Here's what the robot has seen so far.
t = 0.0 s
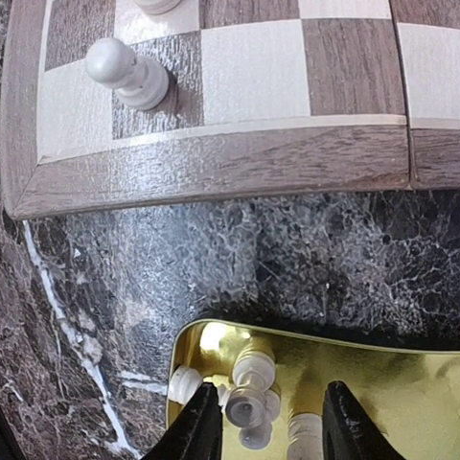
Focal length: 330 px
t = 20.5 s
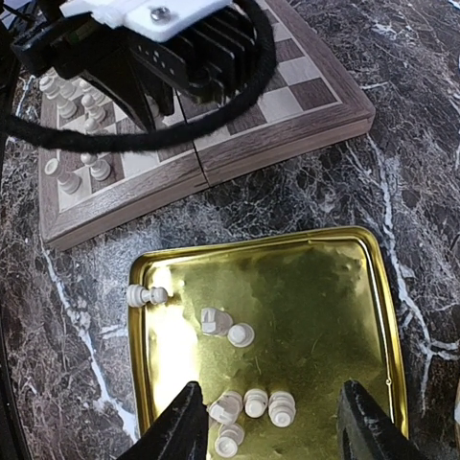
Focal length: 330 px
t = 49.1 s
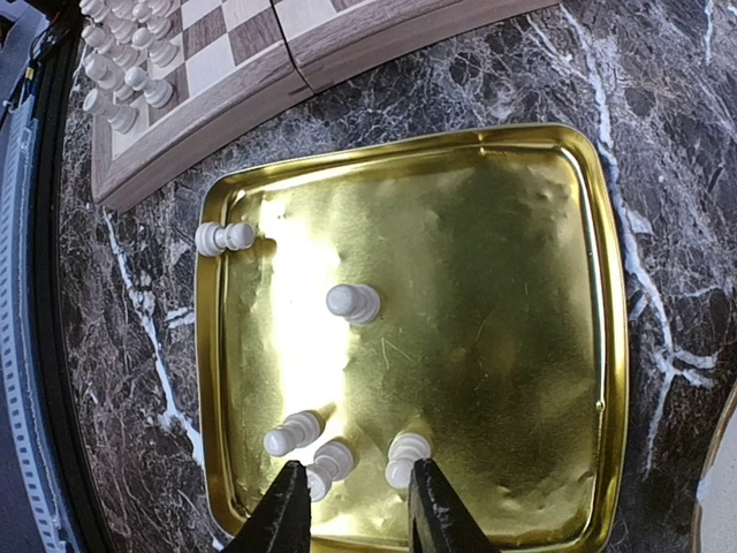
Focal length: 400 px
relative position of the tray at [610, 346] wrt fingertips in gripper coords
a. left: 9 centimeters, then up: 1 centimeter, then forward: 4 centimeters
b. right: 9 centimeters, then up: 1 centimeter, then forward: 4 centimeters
b. right: 9 centimeters, then up: 1 centimeter, then forward: 4 centimeters
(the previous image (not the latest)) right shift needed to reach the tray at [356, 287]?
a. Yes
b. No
a. Yes
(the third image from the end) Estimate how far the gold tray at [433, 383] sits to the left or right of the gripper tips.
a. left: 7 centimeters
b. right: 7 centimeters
b. right: 7 centimeters
